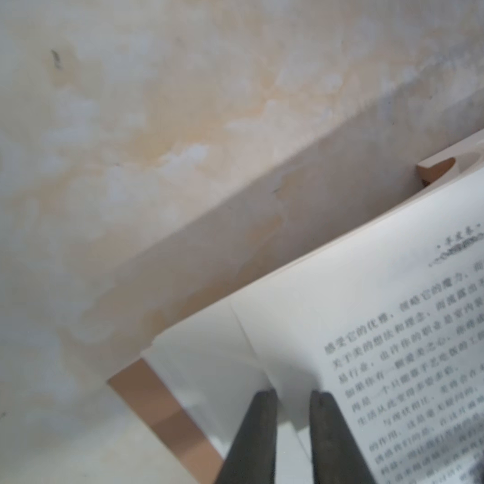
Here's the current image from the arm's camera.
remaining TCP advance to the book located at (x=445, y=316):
1.3 cm
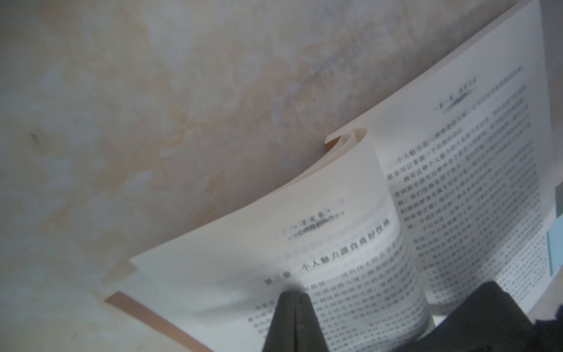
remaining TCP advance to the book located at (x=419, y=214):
3.3 cm
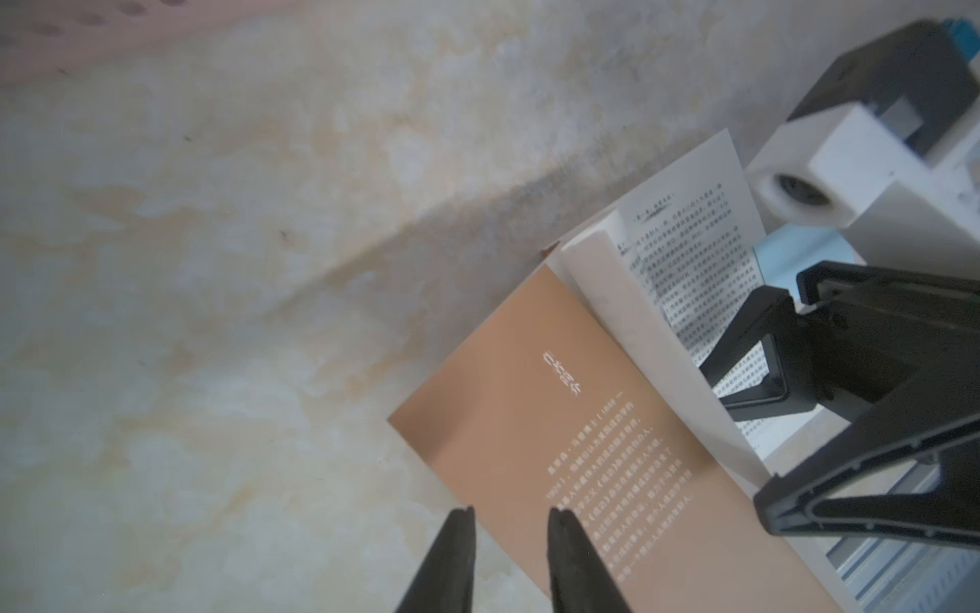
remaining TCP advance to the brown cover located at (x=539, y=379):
3.6 cm
